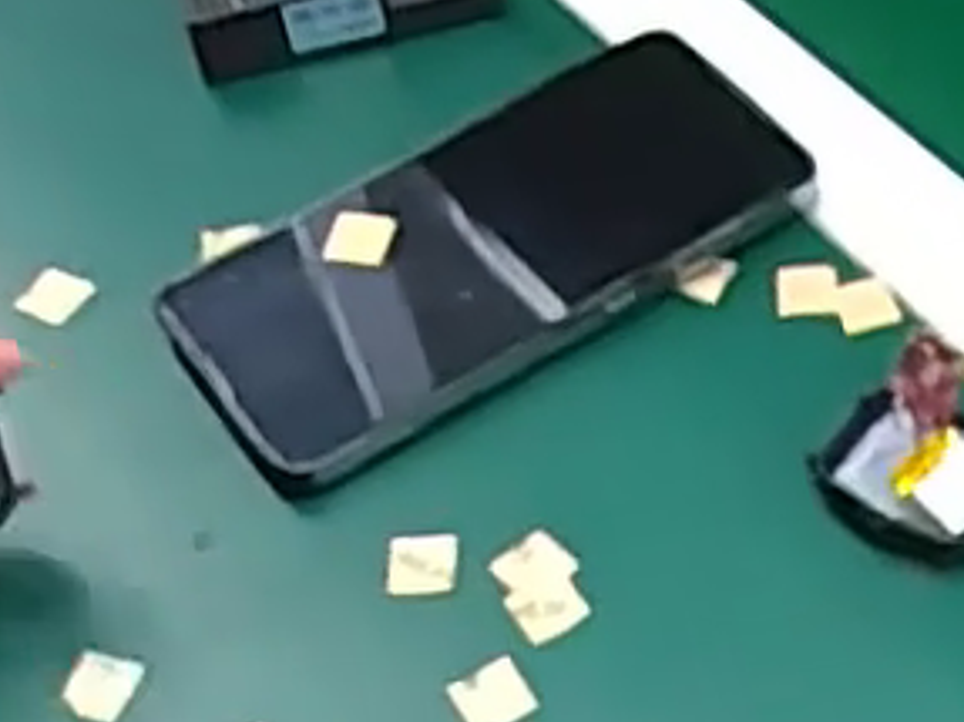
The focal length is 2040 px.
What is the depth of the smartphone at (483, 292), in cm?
53.5
